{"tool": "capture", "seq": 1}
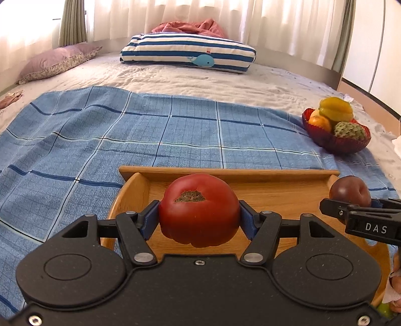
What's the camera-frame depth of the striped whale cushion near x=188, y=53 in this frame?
about 82.4 centimetres
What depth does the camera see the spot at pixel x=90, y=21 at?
about 103.1 centimetres
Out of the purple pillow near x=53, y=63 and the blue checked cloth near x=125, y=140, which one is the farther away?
the purple pillow
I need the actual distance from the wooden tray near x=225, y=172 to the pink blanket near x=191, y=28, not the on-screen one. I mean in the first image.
about 112.7 centimetres
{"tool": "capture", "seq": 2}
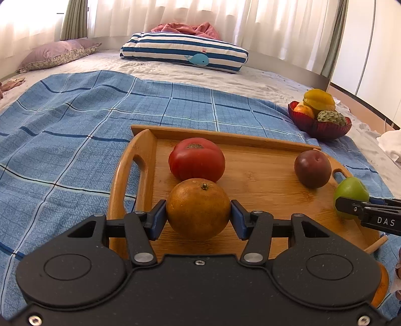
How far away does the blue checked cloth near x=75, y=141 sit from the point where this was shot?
about 24.7 centimetres
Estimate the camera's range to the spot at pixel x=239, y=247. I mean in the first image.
about 18.3 centimetres
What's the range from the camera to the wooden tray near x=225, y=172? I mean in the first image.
about 25.5 centimetres
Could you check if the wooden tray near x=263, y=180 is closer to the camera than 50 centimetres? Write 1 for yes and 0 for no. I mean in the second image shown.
1
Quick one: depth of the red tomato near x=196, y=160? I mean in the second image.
about 20.1 centimetres
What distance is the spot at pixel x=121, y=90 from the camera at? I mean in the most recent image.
about 42.5 centimetres
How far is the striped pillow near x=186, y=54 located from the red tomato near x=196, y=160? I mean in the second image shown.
about 88.3 centimetres
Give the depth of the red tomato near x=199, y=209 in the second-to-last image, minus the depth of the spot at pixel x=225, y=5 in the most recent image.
-100.3 centimetres
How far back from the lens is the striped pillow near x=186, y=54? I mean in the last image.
about 88.4 centimetres
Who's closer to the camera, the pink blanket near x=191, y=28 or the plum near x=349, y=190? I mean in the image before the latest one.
the plum
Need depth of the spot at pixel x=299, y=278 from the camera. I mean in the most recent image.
about 4.4 centimetres
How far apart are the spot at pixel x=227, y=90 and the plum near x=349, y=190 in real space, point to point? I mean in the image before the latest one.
about 54.5 centimetres
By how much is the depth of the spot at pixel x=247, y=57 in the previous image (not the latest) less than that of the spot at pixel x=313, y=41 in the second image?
39.6 centimetres
